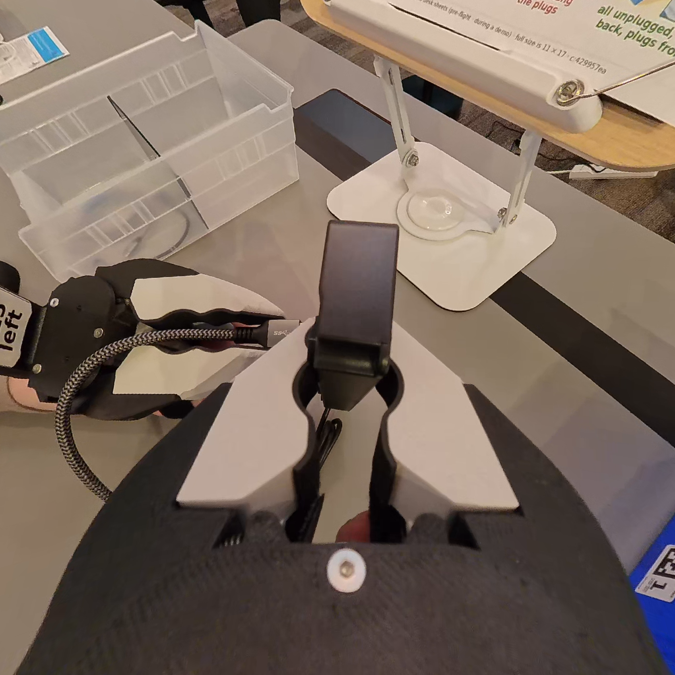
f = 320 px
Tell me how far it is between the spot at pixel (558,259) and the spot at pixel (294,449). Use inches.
about 14.4in
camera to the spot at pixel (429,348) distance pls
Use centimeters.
about 30.1cm
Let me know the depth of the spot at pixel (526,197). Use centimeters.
about 37.2cm
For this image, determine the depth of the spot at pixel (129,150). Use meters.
about 0.452m
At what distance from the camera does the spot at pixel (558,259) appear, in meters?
about 0.330m
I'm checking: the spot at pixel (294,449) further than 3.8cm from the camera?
yes
